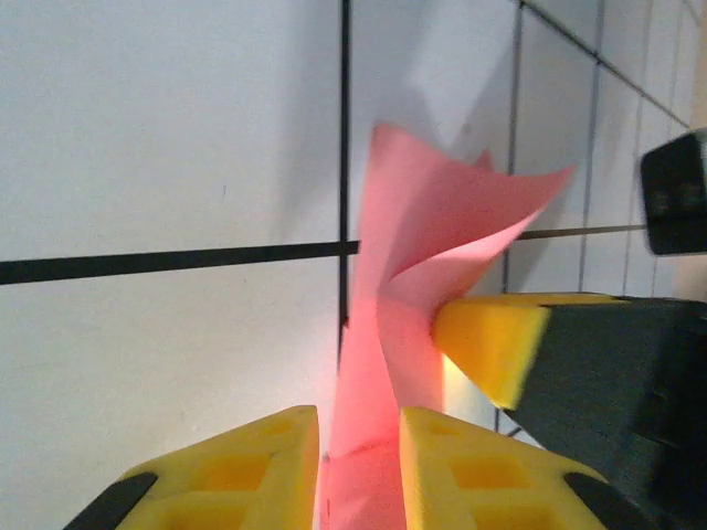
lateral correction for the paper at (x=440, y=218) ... right by 0.029 metres
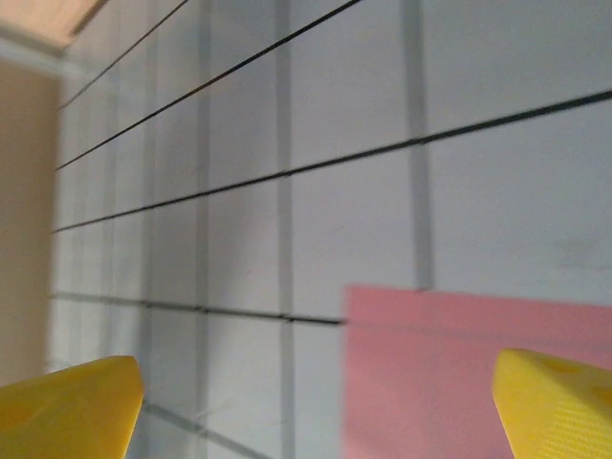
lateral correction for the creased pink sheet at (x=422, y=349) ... right by 0.058 metres
